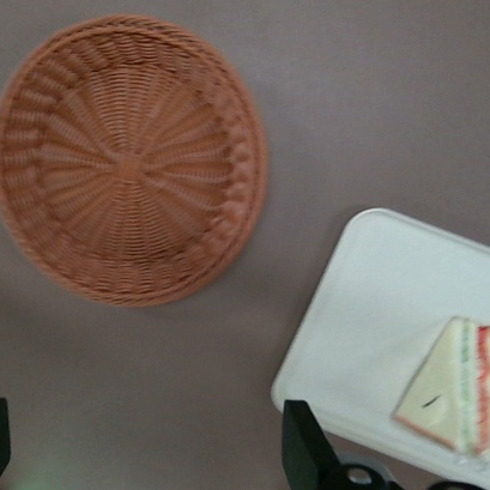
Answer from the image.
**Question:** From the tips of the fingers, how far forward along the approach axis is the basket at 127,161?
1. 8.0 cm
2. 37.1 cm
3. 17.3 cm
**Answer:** 2

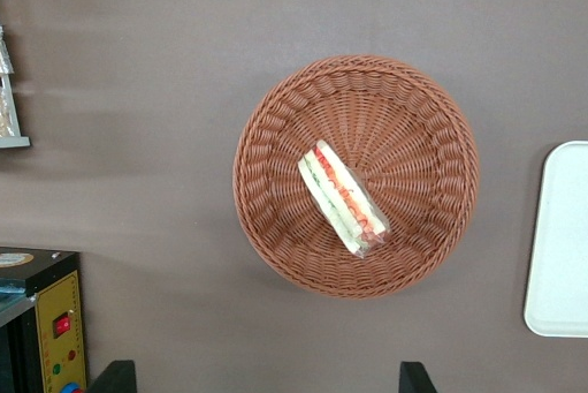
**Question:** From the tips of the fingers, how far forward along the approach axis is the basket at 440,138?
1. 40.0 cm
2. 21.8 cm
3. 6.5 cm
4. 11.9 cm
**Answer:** 1

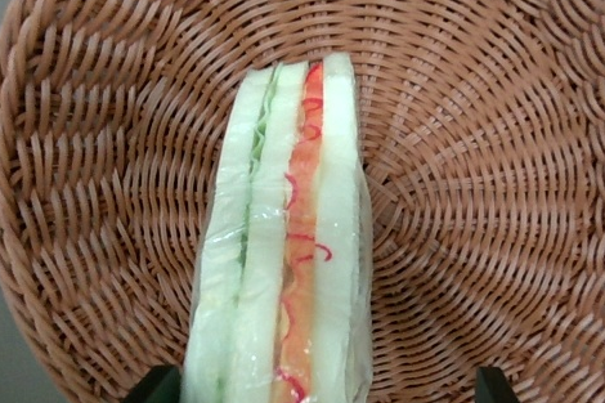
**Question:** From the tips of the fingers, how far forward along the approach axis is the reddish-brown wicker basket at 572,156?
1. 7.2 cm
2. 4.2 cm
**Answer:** 1

